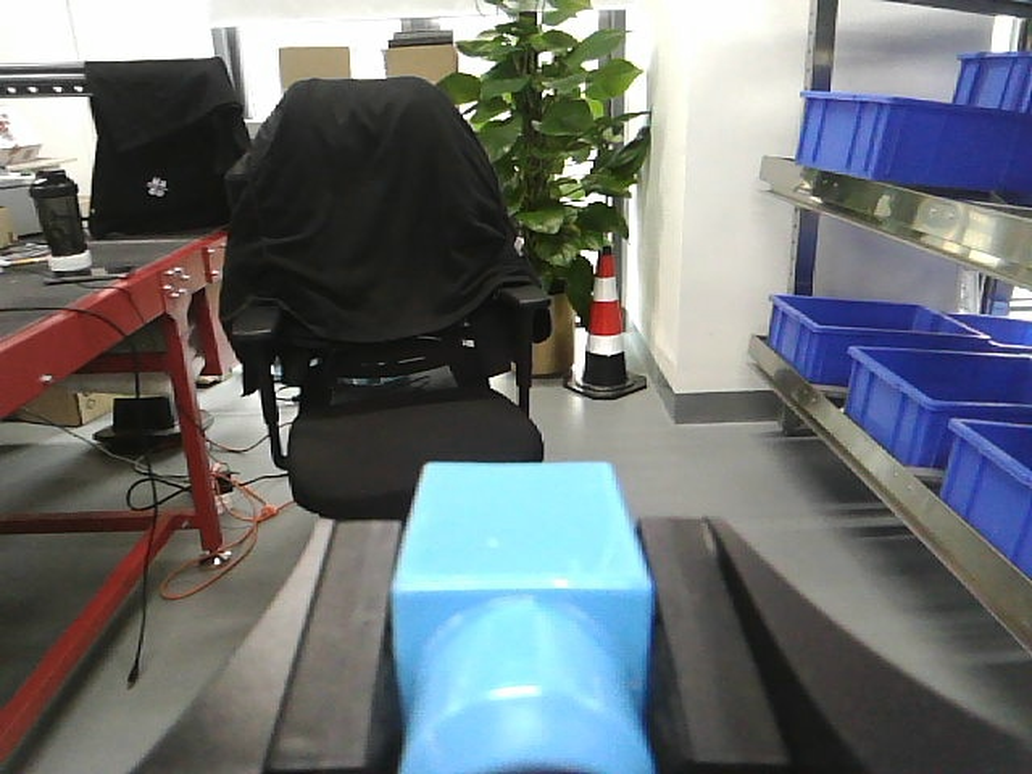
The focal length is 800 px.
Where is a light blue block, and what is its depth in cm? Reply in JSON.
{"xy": [524, 597], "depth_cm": 8.5}
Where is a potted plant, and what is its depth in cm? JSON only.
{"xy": [549, 145], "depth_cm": 264.0}
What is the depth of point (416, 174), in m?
1.782
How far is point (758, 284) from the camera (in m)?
2.320
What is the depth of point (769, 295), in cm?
233.0
